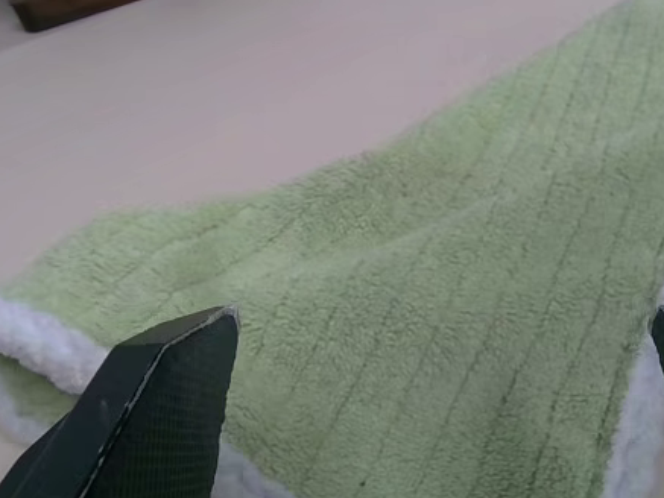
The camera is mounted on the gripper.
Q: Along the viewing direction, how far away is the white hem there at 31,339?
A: 135 mm
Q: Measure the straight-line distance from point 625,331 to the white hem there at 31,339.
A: 134 mm
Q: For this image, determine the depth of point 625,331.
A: 135 mm
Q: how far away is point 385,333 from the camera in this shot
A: 144 mm
